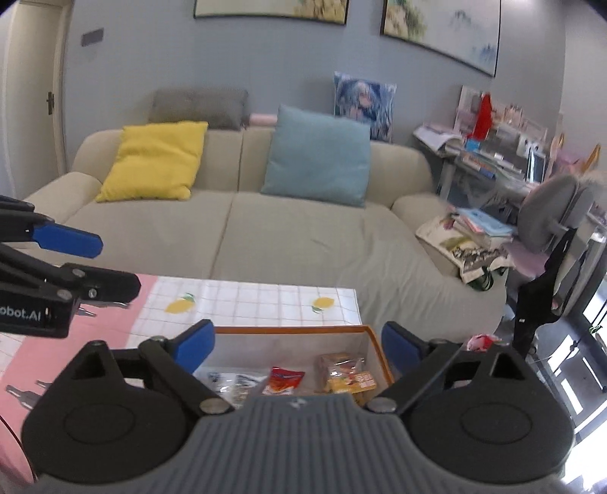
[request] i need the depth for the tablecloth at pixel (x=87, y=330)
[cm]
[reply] 47.2cm
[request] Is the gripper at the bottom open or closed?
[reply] It is open
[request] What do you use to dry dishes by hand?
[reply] A tea towel
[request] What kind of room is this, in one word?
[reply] Lounge
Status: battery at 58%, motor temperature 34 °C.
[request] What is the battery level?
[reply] The battery is at 58%.
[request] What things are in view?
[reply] There is a beige sofa with cushions, a box of packets on a table, a cluttered desk, a grey chair, wall pictures and robot grippers.
